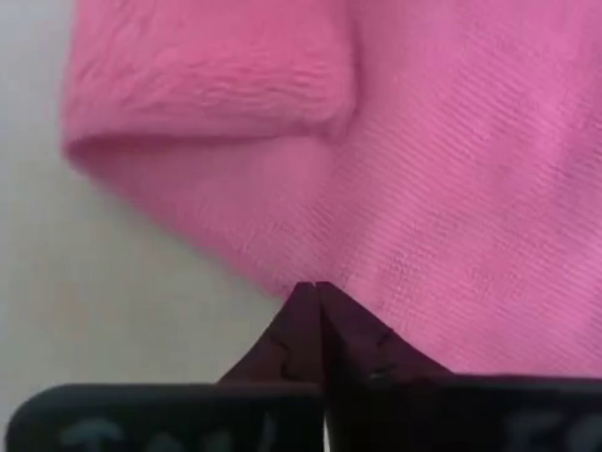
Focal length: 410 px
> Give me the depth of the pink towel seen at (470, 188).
Roughly 11.9 cm.
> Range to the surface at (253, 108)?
Roughly 10.2 cm.
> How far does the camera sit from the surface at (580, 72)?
Roughly 12.0 cm.
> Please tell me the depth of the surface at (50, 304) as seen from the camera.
Roughly 10.1 cm.
